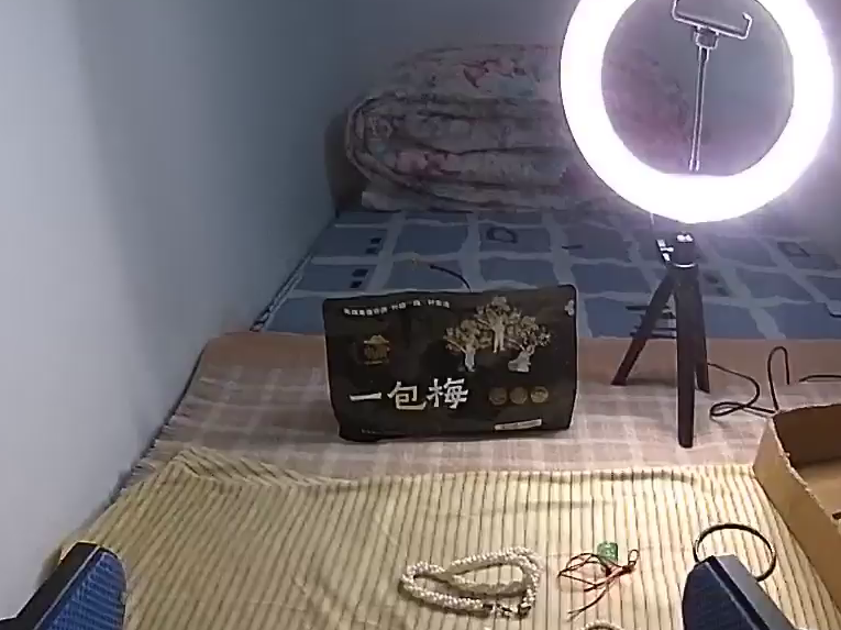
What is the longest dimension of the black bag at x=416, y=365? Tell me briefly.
End to end, the black bag at x=416, y=365 spans about 23.6 cm.

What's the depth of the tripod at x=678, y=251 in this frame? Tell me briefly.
From where the picture was taken, the tripod at x=678, y=251 is about 60.8 cm away.

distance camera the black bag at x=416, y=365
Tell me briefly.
In camera coordinates, the black bag at x=416, y=365 has a depth of 63.7 cm.

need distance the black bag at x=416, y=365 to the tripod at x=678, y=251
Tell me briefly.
The distance from the black bag at x=416, y=365 to the tripod at x=678, y=251 is 27.7 cm.

